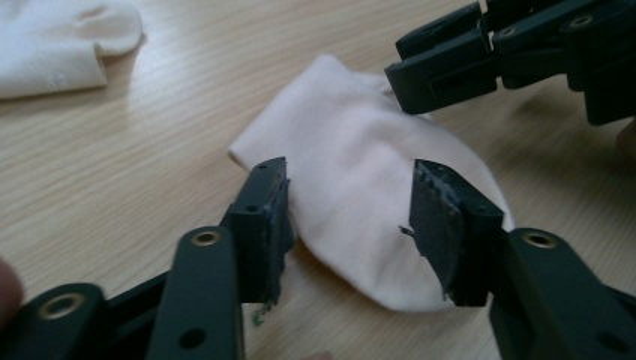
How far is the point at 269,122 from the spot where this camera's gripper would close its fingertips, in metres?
0.041

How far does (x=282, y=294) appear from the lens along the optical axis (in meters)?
0.110

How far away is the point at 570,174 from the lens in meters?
0.159

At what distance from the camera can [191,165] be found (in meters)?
0.134

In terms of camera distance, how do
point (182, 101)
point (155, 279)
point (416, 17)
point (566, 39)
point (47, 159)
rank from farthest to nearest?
point (416, 17), point (182, 101), point (47, 159), point (566, 39), point (155, 279)

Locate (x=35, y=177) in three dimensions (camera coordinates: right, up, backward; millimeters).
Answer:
(-107, 1, -122)

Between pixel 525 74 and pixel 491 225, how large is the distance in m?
0.075

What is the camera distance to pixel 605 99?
0.374ft

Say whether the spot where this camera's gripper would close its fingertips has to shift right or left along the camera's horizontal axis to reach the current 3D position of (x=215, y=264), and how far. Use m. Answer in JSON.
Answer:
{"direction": "left", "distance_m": 0.029}

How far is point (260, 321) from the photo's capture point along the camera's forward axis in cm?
10.5

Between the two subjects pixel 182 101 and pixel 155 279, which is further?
pixel 182 101

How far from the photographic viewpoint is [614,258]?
0.444 ft

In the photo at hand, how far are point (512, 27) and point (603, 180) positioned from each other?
0.102 metres

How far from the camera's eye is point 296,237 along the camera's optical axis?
0.344 ft

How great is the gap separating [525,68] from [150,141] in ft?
0.483

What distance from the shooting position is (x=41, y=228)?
112 millimetres

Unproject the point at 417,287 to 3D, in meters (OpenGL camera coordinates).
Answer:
(0.034, -0.036, -0.109)

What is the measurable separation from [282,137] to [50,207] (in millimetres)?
88

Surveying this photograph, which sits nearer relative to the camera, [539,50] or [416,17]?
[539,50]

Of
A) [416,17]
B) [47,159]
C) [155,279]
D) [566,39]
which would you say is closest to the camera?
[155,279]

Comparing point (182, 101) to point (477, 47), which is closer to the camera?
point (477, 47)

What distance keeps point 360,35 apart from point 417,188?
141 mm

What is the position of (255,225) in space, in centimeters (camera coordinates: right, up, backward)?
(-1.4, -1.0, -7.1)

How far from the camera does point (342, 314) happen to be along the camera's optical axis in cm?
10.9

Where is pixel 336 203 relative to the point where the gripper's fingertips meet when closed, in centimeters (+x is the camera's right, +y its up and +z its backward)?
(-0.3, 0.0, 0.4)

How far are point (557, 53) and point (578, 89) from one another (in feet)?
0.058

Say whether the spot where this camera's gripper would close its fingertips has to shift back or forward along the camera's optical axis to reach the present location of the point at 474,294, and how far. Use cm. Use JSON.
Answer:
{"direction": "back", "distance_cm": 3.8}
